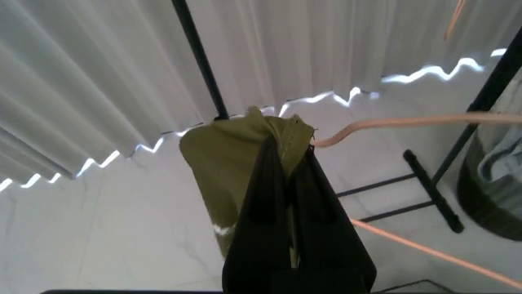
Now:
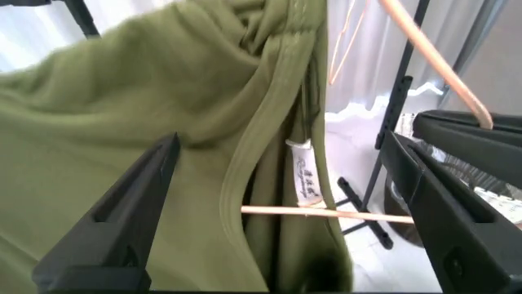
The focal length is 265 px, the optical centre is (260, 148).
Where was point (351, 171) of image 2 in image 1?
[423, 143]
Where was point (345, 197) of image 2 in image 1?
[411, 172]
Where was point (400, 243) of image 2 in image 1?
[473, 228]
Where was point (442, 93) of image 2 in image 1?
out of view
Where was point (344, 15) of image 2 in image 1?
out of view
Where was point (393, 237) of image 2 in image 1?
[464, 221]
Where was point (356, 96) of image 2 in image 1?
[435, 58]
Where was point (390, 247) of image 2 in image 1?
[459, 231]
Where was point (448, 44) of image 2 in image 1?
out of view
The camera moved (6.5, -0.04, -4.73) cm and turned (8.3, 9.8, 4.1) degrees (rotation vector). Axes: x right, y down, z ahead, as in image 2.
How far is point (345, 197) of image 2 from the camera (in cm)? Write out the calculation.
Same point in image 1: (411, 172)
Lens distortion: small
With the camera's turn undone = (411, 172) rotated by (-8.3, -9.8, -4.1) degrees = (361, 199)
Shift in x = 361 - 345 = 16 px
Pixels from centre = 361 - 260 = 101 px
Depth = (focal length * move right - pixels from centre * move ahead) / shift = (265 * 6.5 - 101 * (-4.73)) / 16 = (1722.5 - (-477.73)) / 16 = 2200.23 / 16 = 137.5 cm
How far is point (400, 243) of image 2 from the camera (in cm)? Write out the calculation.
Same point in image 1: (473, 228)
Lens distortion: small
With the camera's turn undone = (473, 228) rotated by (-8.3, -9.8, -4.1) degrees = (421, 247)
Shift in x = 421 - 400 = 21 px
Pixels from centre = 421 - 260 = 161 px
Depth = (focal length * move right - pixels from centre * move ahead) / shift = (265 * 6.5 - 161 * (-4.73)) / 21 = (1722.5 - (-761.53)) / 21 = 2484.03 / 21 = 118.3 cm
